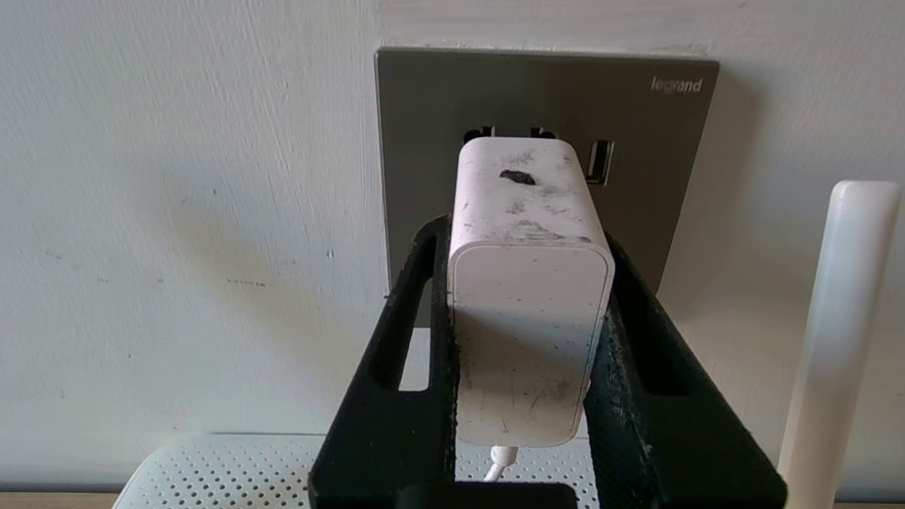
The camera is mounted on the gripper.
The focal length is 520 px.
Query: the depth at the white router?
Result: 198 mm.
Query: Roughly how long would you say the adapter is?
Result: 71 mm.
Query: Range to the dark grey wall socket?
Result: 145 mm.
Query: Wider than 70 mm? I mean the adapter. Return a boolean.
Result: False
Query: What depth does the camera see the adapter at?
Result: 97 mm.
